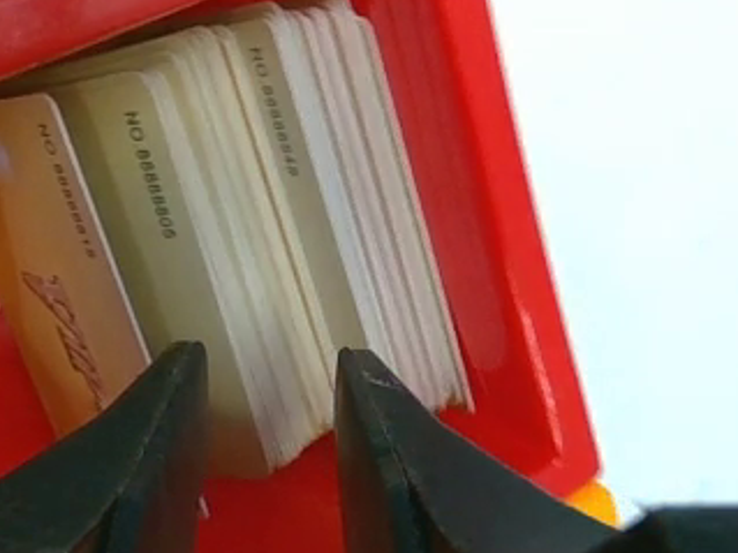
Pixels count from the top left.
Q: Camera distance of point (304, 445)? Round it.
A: 19 centimeters
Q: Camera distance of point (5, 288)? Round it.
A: 19 centimeters
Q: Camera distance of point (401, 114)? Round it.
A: 17 centimeters
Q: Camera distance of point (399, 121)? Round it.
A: 17 centimeters
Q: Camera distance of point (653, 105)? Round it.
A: 28 centimeters
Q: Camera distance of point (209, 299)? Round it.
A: 17 centimeters
